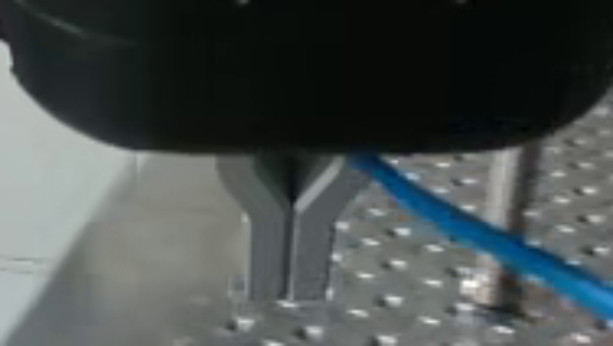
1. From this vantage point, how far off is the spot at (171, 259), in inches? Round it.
12 in
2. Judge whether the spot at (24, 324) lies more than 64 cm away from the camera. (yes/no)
No
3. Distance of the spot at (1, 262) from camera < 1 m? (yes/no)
No
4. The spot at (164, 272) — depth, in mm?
299 mm
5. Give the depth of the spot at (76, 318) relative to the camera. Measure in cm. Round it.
28 cm
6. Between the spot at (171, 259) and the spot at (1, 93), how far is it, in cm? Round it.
111 cm
